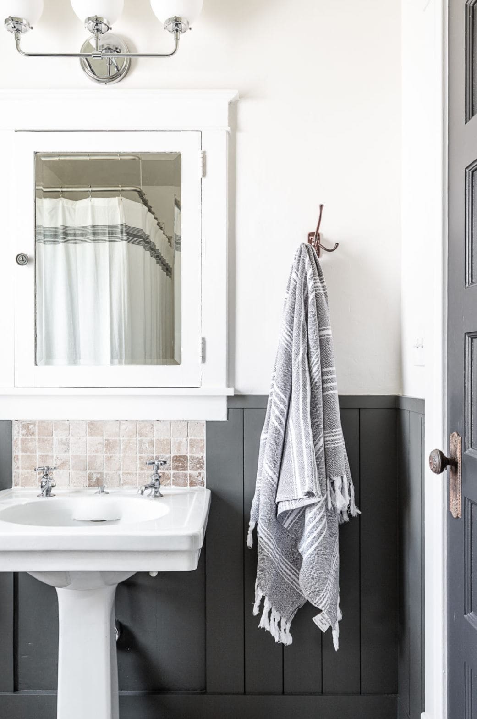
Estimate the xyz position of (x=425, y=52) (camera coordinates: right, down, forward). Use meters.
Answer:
(0.48, -0.78, 1.39)

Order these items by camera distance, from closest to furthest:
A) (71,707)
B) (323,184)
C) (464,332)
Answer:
(464,332), (71,707), (323,184)

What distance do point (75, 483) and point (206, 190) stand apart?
0.95 metres

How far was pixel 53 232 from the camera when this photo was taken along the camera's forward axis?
63.4 inches

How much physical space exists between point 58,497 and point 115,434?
0.24 m

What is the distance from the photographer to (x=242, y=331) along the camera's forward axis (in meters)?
1.62

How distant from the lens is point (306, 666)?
5.28 ft

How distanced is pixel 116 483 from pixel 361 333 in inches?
33.7

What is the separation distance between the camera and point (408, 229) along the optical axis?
5.03 feet

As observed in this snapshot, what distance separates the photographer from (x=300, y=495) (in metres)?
1.38

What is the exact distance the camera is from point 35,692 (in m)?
1.62

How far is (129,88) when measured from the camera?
1.60 m

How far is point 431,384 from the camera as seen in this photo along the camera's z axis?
1.31 meters

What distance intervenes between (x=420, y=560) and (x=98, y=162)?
1421 millimetres

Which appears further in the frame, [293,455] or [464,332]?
[293,455]

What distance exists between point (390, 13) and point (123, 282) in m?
1.12

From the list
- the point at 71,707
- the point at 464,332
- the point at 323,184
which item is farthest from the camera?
the point at 323,184

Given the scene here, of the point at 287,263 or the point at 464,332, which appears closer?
the point at 464,332

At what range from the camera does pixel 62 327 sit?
63.3 inches

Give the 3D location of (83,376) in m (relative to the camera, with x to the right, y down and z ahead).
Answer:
(-0.46, 0.05, 1.60)

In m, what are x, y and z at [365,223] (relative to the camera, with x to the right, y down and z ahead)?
(0.38, -0.40, 1.61)

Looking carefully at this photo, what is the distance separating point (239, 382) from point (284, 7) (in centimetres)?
112

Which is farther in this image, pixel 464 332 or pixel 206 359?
pixel 206 359
